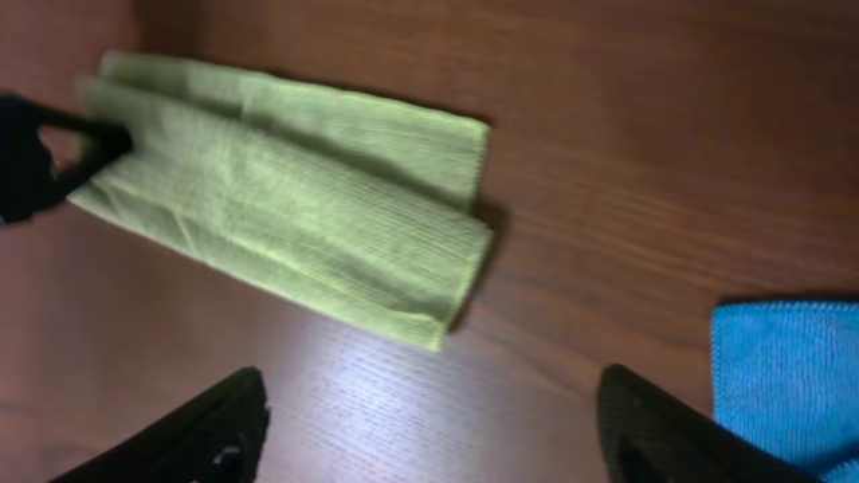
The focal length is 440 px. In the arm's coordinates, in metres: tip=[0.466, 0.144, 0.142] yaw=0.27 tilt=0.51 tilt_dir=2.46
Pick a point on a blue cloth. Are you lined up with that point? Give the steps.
Blue cloth: at (785, 342)
Where the gripper would land: (511, 298)
Error right in the picture ≈ 0.122 m
Error up in the picture ≈ -0.012 m
Picture right, in the arm's axes = (cos(yaw), sin(yaw)) = (cos(0.27), sin(0.27)) = (0.964, 0.267)
Picture up, in the arm's axes = (-sin(yaw), cos(yaw)) = (-0.267, 0.964)
Move = error right × picture right + error up × picture up = 0.122 × (0.964, 0.267) + (-0.012) × (-0.267, 0.964) = (0.121, 0.021) m
Goal = tip + move = (0.466, 0.144) + (0.121, 0.021) = (0.587, 0.165) m
Distance to move = √(0.121² + 0.021²) = 0.123 m
Lined up (within 0.02 m)? 0.123 ≥ 0.02, so no
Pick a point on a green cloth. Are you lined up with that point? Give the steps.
Green cloth: at (299, 181)
Where the gripper would land: (511, 298)
Error right in the picture ≈ -0.131 m
Error up in the picture ≈ 0.066 m
Picture right, in the arm's axes = (cos(yaw), sin(yaw)) = (cos(0.27), sin(0.27)) = (0.964, 0.267)
Picture up, in the arm's axes = (-sin(yaw), cos(yaw)) = (-0.267, 0.964)
Move = error right × picture right + error up × picture up = -0.131 × (0.964, 0.267) + 0.066 × (-0.267, 0.964) = (-0.144, 0.029) m
Goal = tip + move = (0.466, 0.144) + (-0.144, 0.029) = (0.322, 0.173) m
Distance to move = √((-0.144)² + 0.029²) = 0.147 m
Lined up (within 0.02 m)? 0.147 ≥ 0.02, so no
